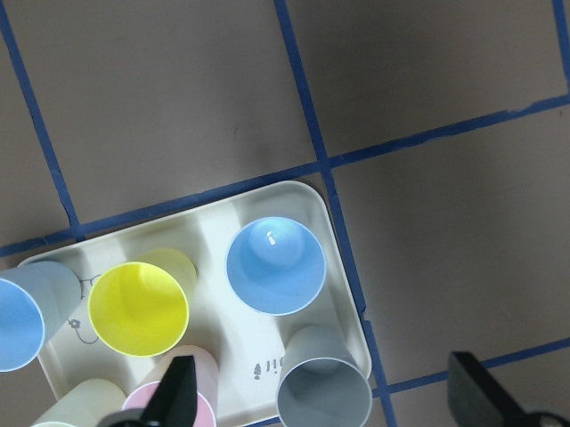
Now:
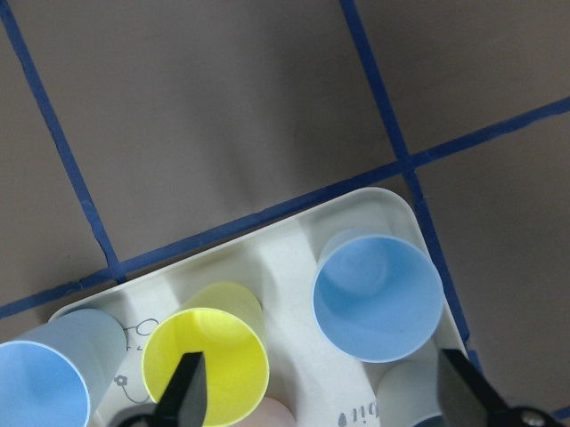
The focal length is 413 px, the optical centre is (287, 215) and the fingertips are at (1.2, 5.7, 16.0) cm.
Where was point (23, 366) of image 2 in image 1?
out of view
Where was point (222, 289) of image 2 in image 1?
[163, 254]
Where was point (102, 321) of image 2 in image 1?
[62, 272]
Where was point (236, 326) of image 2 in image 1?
[173, 285]
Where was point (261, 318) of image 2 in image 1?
[193, 280]
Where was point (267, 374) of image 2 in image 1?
[187, 321]
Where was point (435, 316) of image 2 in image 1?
[319, 285]
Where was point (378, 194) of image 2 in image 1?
[298, 187]
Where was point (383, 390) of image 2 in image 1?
[288, 345]
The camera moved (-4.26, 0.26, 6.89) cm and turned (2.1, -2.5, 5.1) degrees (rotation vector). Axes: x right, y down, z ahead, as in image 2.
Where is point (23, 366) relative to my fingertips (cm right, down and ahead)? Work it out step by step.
Match in image 1: out of view, so can't triangulate
Depth by eye: about 25.0 cm
Right of the camera = (x - centre x) * depth / focal length = (23 - 287) * 25.0 / 413 = -16.0 cm
Down from the camera = (y - centre y) * depth / focal length = (366 - 215) * 25.0 / 413 = 9.1 cm
From the fingertips = (right, down, depth) - fingertips = (-16.0, 9.1, 25.0) - (1.2, 5.7, 16.0) = (-17.2, 3.4, 9.0) cm
Between the fingers? no
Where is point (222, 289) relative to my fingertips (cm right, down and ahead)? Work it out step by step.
Match in image 1: (163, 254)
Lens distortion: small
Corrected for the turn = (163, 254) rotated by (-2.1, 2.5, -5.1) degrees = (186, 279)
Parallax in x = 186 - 222 = -36 px
Pixels from centre = 186 - 287 = -101 px
Depth = (focal length * move right - pixels from centre * move ahead) / parallax = (413 * (-4.26) - (-101) * 6.89) / (-36) = (-1759.38 - (-695.89)) / (-36) = -1063.49 / (-36) = 29.5 cm
Right of the camera = (x - centre x) * depth / focal length = (222 - 287) * 29.5 / 413 = -4.6 cm
Down from the camera = (y - centre y) * depth / focal length = (289 - 215) * 29.5 / 413 = 5.3 cm
From the fingertips = (right, down, depth) - fingertips = (-4.6, 5.3, 29.5) - (1.2, 5.7, 16.0) = (-5.8, -0.4, 13.5) cm
Between the fingers? no
